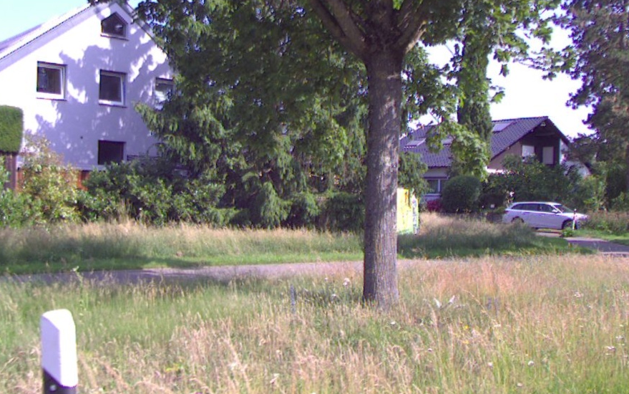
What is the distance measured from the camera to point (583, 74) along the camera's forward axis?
4322 centimetres

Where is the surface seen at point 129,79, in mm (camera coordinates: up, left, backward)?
(4639, 7651, -28581)

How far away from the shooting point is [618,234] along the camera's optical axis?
2863cm

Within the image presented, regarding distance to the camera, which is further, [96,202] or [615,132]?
[615,132]

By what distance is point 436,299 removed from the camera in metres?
8.51

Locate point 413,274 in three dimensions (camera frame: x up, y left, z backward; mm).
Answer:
(-1043, -1356, -10182)

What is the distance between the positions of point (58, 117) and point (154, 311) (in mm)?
21196

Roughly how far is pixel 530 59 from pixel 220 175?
50.9 feet

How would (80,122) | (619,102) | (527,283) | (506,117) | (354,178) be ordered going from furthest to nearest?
(506,117) > (619,102) > (80,122) > (354,178) > (527,283)

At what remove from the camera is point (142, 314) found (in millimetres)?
7244

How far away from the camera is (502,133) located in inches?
2191

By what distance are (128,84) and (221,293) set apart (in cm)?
2200

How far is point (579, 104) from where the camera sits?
41.5m

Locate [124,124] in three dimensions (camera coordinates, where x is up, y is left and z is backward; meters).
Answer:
(2.86, 7.82, -28.43)

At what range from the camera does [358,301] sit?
317 inches

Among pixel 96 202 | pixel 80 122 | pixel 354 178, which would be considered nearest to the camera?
pixel 96 202

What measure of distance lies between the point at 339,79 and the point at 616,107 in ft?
105

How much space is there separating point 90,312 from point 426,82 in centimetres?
528

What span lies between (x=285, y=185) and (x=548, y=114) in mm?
40145

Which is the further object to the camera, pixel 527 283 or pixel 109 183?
pixel 109 183

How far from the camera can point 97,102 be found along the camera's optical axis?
27.6 m

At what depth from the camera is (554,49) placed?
7.31 meters

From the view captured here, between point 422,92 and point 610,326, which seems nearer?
point 610,326
